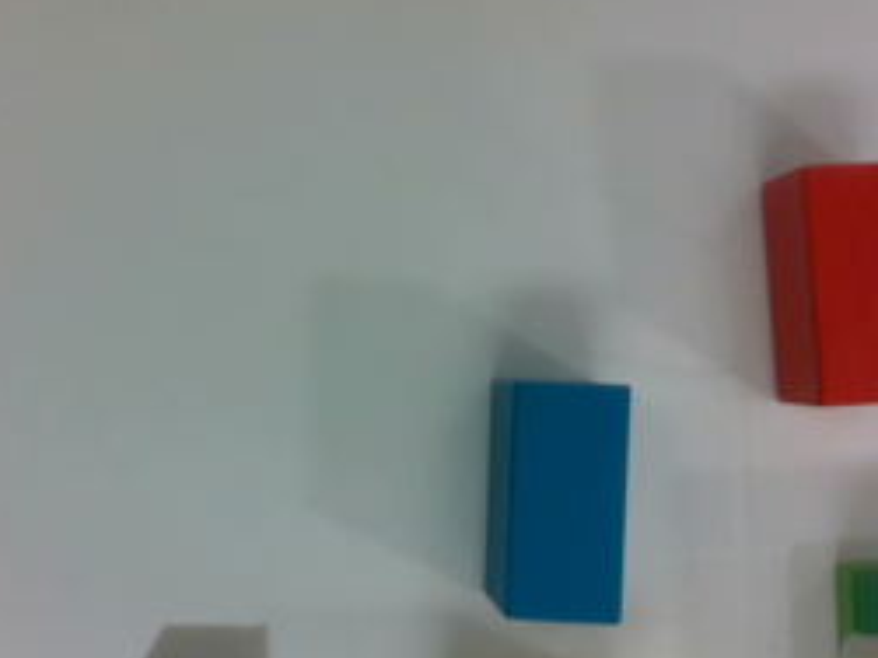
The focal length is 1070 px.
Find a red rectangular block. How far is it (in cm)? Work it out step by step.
Location: (820, 208)
Edge pixels: (820, 166), (820, 404)
Size in pixels = 404 − 166 = 238 px
True size ≈ 5.8 cm
Distance = focal length × true size / size in pixels = 1070 × 5.8 / 238 = 26.1 cm
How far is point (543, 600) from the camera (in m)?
0.269
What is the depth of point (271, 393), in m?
0.293
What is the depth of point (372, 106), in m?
0.288
